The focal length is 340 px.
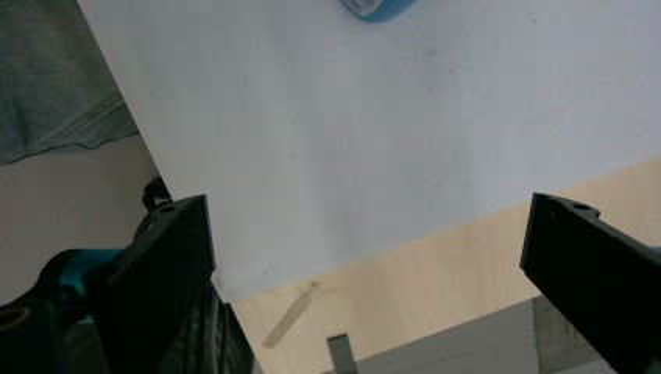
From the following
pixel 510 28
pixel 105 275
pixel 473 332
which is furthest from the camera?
pixel 473 332

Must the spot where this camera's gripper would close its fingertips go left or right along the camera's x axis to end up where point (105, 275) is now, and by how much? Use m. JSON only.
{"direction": "left", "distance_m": 0.049}

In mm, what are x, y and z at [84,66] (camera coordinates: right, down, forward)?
(-215, -107, 295)

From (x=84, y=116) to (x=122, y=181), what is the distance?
63.3cm

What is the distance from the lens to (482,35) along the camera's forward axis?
0.848 feet

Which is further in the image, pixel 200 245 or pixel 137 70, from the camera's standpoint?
pixel 137 70

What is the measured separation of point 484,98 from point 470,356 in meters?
1.13

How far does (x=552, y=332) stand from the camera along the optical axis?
1155mm

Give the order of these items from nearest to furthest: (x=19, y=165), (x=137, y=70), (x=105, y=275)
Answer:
(x=105, y=275) → (x=137, y=70) → (x=19, y=165)

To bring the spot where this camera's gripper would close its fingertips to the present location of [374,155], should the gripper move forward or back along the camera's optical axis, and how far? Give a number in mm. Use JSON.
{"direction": "forward", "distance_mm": 160}

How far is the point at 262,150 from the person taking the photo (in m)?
0.26

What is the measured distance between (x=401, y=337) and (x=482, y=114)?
0.23m

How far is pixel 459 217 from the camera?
29.6 centimetres

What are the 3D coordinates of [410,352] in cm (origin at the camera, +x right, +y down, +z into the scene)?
(26.8, 54.3, 110.7)

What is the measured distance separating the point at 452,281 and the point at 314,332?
0.470ft

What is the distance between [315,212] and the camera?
27.9cm

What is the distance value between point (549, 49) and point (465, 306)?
0.796 feet

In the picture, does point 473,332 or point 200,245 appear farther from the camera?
point 473,332

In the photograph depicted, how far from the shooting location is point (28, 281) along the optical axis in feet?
2.99

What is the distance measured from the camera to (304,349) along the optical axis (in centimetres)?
32.8

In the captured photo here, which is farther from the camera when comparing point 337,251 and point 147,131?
point 337,251

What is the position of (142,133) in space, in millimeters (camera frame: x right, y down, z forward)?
(-138, -41, 250)

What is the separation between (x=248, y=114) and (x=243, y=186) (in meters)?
0.06

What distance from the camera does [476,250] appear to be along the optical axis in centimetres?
32.2

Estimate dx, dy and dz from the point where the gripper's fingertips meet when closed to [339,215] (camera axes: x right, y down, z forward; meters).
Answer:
(-0.001, 0.015, 0.170)

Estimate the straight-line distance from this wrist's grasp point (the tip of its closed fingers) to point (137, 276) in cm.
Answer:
6.6

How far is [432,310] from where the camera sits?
333 millimetres
